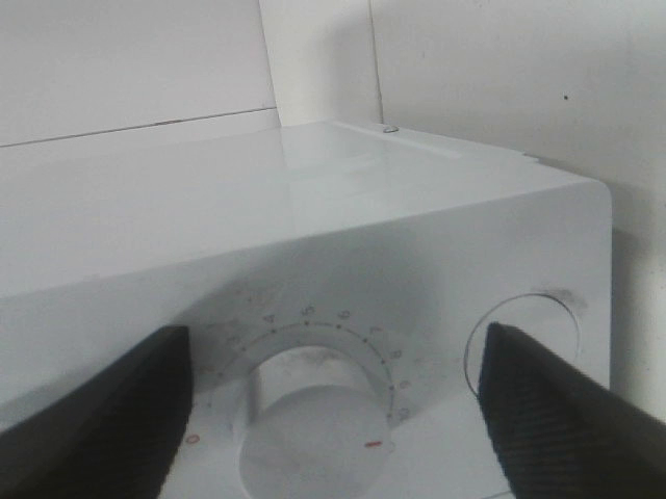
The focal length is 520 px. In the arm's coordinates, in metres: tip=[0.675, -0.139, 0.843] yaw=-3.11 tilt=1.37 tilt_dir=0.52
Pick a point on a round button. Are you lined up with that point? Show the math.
Round button: pixel (546, 320)
Spot straight below the gripper: (334, 365)
Offset right in the image ≈ -0.005 m, ignoring height (the point only appears right of the landing spot because of the viewpoint)
Offset up in the image ≈ -0.012 m, ignoring height (the point only appears above the landing spot because of the viewpoint)
Image right, in the arm's axes = (cos(yaw), sin(yaw)) = (cos(-3.11), sin(-3.11)) = (-1.000, -0.032)
Image up, in the arm's axes = (-sin(yaw), cos(yaw)) = (0.032, -1.000)
Move = offset right × image right + offset up × image up = -0.005 × (-1.000, -0.032) + (-0.012) × (0.032, -1.000) = (0.005, 0.012) m
New position = tip + move = (0.675, -0.139) + (0.005, 0.012) = (0.680, -0.127) m
Length of the move = √(0.005² + 0.012²) = 0.013 m
Lined up (within 0.02 m)? 0.013 < 0.02, so yes
